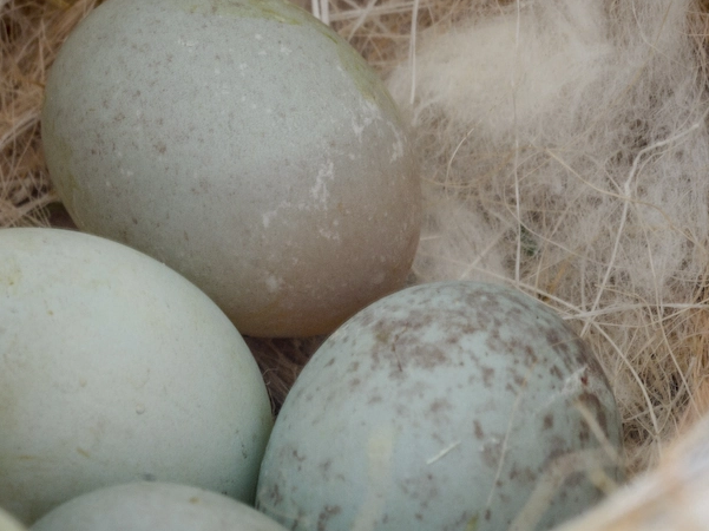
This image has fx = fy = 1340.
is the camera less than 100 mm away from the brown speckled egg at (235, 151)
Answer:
yes
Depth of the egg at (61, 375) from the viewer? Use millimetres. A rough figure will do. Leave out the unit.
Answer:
59
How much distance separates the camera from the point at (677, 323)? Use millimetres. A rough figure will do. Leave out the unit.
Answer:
72
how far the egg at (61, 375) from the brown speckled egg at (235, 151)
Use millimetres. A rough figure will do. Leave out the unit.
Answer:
15
